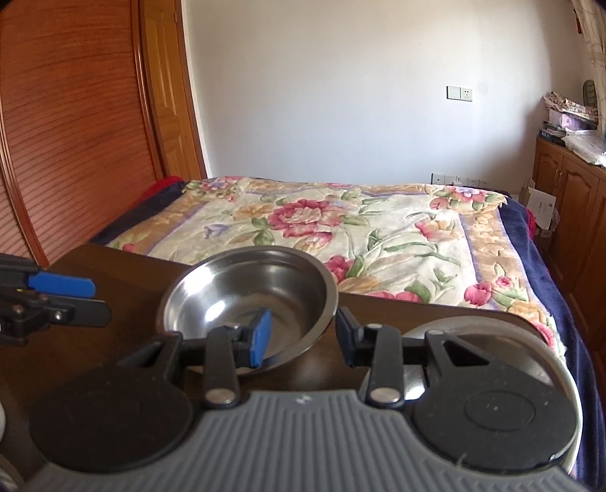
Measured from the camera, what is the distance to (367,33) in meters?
1.383

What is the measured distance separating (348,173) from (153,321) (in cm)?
188.8

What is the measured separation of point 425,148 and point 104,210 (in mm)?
1872

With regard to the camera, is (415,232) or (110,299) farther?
(415,232)

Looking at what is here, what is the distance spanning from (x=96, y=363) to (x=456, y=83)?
2028 millimetres

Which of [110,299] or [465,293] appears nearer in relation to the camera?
[110,299]

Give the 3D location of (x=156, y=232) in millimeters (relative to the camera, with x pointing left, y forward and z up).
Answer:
(542, 923, 59)

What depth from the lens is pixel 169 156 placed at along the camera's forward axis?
6.202 feet

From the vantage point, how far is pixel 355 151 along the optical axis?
186.2 centimetres

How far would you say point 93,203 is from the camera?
869 millimetres

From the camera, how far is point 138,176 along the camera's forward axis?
42.53 inches

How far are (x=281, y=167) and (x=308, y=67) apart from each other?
802 millimetres

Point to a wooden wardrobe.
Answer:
(76, 132)

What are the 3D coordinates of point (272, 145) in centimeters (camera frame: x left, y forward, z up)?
(24.9, 202.8, 78.9)

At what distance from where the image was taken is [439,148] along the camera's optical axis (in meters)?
1.646

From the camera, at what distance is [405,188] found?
1135mm

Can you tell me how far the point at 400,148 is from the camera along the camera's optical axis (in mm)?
1741

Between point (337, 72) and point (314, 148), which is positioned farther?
point (314, 148)

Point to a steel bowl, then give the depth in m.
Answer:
(242, 298), 0.205 m
